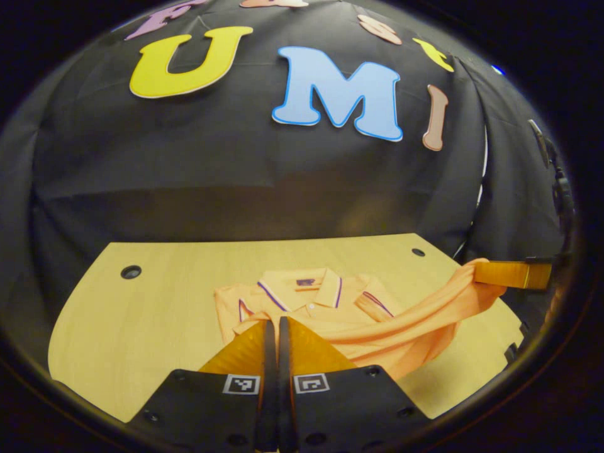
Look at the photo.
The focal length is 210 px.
Which object lies further away from the lens, the orange polo shirt at 307,302 or the pale wooden table at 150,314? Answer: orange polo shirt
how far away is the spot at pixel 293,272 from the spot at pixel 181,310
(in centimeters) No need to be exact. Leave out the unit. Answer: 25
Pick the nearer of the spot at pixel 402,297 and the spot at pixel 391,223. Answer: spot at pixel 402,297
When you look at this photo, can you tell me which of the two, the spot at pixel 143,253 or the spot at pixel 181,310, is positioned farther away from the camera that took it? Answer: spot at pixel 143,253
What distance is there between the pale wooden table at 150,314 and the orange polo shirt at 307,302 (centimeters)? No need to be exact. Leave out the unit. Answer: 29
Depth of the spot at pixel 318,103 from the viewer (centimeters)? No need to be exact. Leave out the unit. Answer: 43
camera to the spot at pixel 293,272 distance pls
(in centimeters) No need to be exact. Leave out the unit. Answer: 42
From this vantage point, how far off is the spot at pixel 276,307 (centimeters)? No need to be exact. Leave out the unit. Answer: 33
